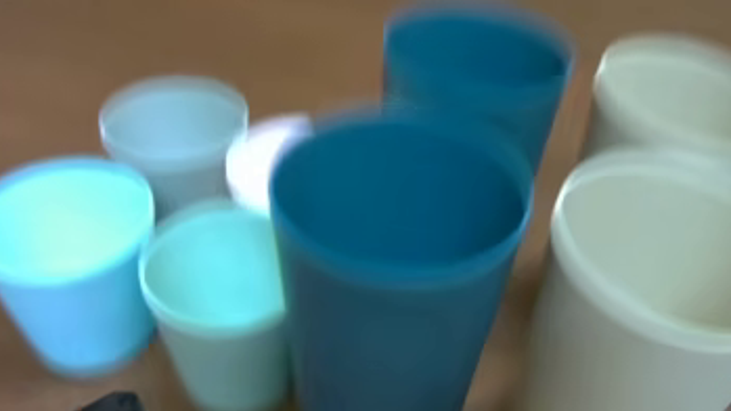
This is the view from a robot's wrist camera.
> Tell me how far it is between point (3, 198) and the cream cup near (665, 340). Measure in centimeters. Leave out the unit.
30.3
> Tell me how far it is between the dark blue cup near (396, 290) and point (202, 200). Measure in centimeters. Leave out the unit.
21.0
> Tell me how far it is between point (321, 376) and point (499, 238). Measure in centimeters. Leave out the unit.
8.4
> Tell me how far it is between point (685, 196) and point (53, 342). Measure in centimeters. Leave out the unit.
29.7
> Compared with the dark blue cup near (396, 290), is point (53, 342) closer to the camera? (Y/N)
N
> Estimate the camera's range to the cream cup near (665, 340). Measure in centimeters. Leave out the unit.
19.5
